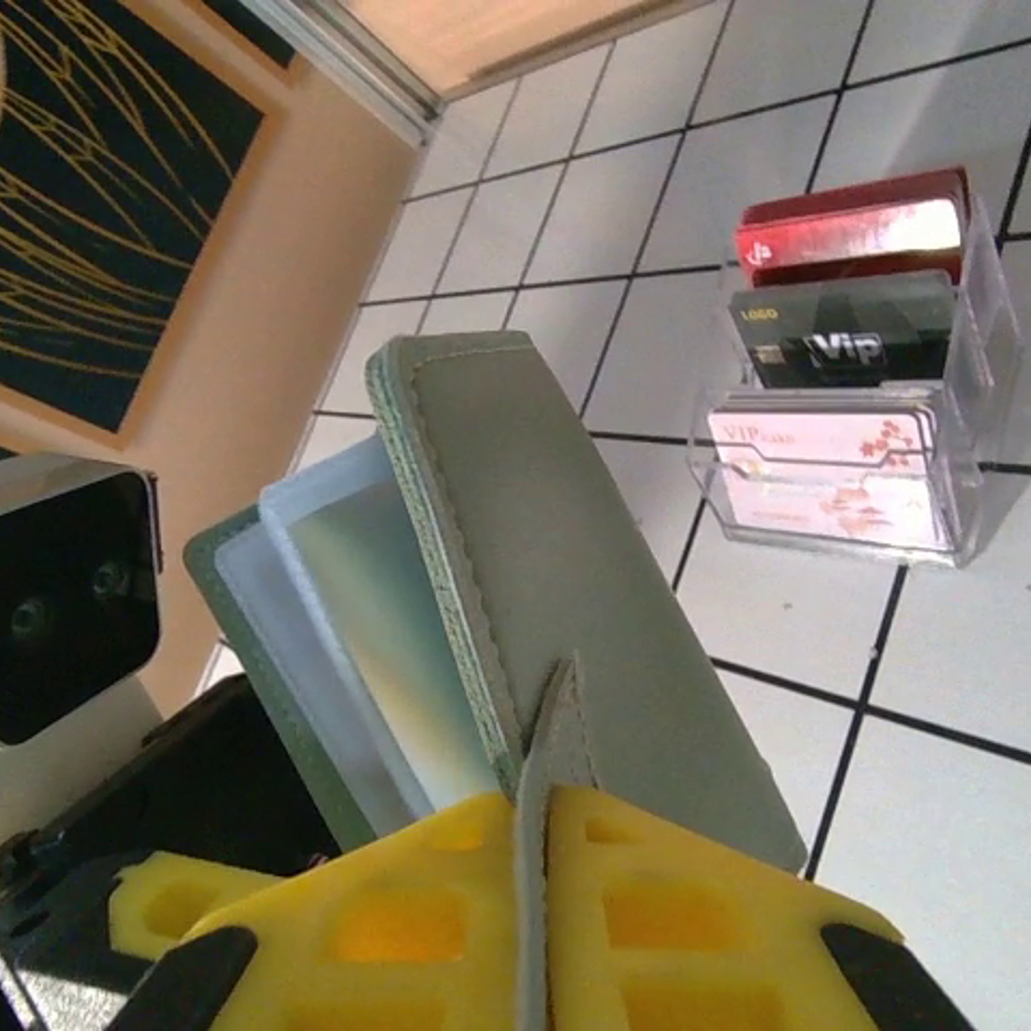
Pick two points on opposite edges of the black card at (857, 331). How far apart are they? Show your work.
Physical size ≈ 8.1 cm
Opposite edges: (743, 344), (951, 322)
Apparent size = √((951 − 743)² + (344 − 322)²) = 209 px
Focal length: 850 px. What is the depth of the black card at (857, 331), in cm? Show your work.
Depth = focal length × physical size / apparent size = 850 × 8.1 / 209 = 32.9 cm
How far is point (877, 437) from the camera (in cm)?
30.1
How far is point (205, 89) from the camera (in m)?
0.70
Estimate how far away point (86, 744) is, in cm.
17.3
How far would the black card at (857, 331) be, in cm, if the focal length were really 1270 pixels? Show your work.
Depth = focal length × physical size / apparent size = 1270 × 8.1 / 209 = 49.2 cm
